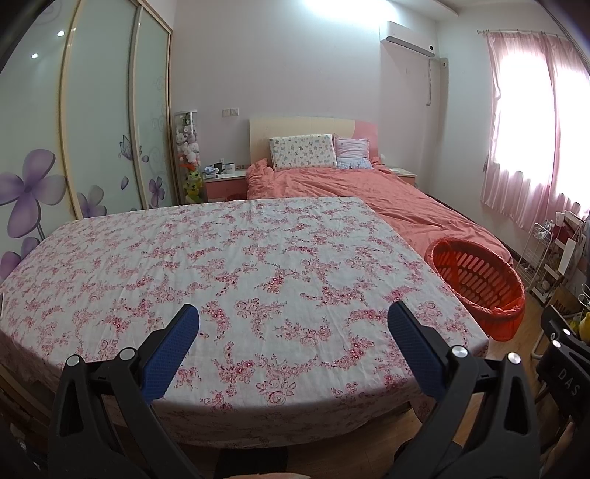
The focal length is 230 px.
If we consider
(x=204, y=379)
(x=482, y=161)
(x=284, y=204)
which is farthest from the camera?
(x=482, y=161)

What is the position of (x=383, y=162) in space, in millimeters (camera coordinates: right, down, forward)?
(1130, -988, 2592)

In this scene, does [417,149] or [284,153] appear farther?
[417,149]

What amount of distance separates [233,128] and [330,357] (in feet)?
8.165

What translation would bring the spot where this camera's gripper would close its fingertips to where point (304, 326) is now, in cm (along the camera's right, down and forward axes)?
(1.4, 7.4, 14.5)

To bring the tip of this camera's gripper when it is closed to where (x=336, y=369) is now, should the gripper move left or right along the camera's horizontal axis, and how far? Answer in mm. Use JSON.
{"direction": "right", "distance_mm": 47}

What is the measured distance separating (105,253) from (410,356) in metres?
0.591

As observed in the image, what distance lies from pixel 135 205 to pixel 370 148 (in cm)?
249.8

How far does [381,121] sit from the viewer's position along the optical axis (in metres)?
2.430

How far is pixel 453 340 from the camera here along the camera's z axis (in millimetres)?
234

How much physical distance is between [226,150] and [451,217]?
2.247 meters

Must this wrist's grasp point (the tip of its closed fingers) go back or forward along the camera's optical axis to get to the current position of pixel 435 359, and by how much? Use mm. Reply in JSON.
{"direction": "back", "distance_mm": 67}

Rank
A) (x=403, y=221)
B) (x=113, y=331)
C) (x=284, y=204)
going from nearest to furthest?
1. (x=113, y=331)
2. (x=284, y=204)
3. (x=403, y=221)

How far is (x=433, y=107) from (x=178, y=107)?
10.895 ft

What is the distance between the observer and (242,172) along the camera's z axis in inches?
88.02

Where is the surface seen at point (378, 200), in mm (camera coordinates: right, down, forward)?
(600, -286, 1515)

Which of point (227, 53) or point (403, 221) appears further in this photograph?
point (227, 53)

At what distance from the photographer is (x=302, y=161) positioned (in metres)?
2.187

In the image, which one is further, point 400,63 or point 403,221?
point 400,63

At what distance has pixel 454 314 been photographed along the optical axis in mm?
273

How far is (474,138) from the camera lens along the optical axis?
77.77 inches

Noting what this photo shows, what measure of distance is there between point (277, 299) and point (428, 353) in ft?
0.867

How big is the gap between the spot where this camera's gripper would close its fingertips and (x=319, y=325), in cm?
16.7

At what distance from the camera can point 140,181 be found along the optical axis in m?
1.457

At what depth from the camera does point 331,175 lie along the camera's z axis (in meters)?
2.027

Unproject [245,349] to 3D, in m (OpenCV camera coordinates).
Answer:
(-0.057, 0.127, 0.241)

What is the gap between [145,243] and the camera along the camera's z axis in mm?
449
